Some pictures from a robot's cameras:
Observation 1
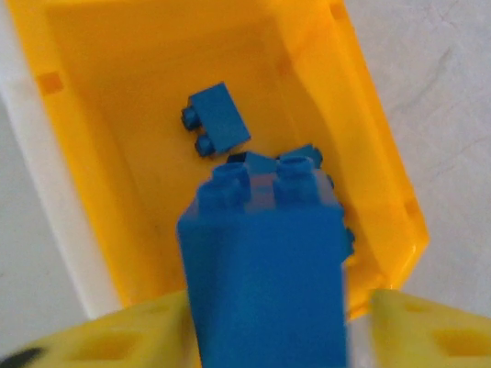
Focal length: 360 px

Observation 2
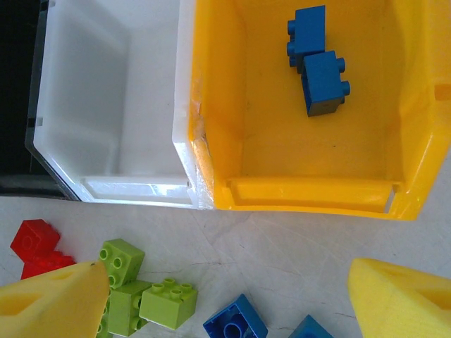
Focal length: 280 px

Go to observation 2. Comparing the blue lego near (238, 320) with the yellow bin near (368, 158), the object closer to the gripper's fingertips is the blue lego.
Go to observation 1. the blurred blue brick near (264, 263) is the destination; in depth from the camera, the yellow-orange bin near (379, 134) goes closer
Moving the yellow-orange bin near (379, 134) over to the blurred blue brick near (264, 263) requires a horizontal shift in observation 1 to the left.
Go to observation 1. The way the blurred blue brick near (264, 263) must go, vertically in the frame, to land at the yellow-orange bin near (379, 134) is up.
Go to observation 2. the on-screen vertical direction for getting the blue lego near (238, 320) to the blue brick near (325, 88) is up
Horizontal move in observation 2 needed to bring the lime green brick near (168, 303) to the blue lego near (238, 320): right.
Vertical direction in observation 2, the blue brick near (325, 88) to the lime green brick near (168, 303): down.
